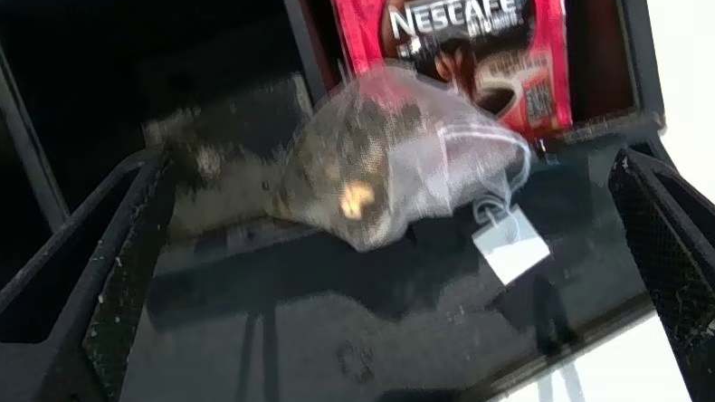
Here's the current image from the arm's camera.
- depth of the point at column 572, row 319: 222 millimetres
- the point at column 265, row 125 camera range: 215 millimetres
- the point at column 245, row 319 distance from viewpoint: 224 millimetres
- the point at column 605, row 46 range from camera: 159 millimetres
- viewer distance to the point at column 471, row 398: 222 millimetres
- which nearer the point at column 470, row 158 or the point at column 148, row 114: the point at column 470, row 158
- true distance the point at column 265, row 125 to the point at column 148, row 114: 43 millimetres
